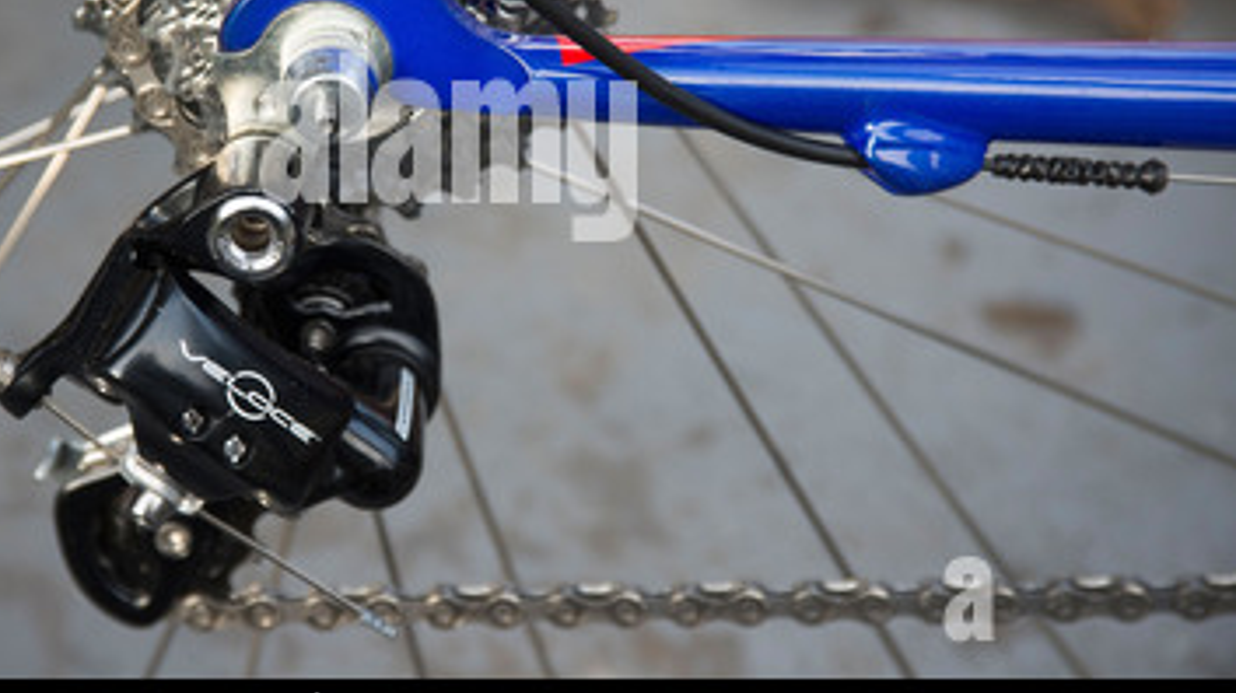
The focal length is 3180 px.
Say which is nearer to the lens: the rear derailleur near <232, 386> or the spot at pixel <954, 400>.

the rear derailleur near <232, 386>

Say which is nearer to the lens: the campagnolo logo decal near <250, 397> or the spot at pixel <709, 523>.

the campagnolo logo decal near <250, 397>

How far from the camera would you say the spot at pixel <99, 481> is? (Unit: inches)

approximately 24 in

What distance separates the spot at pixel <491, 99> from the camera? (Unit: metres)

approximately 0.57 m

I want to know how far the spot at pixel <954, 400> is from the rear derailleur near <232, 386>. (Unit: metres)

approximately 0.35 m

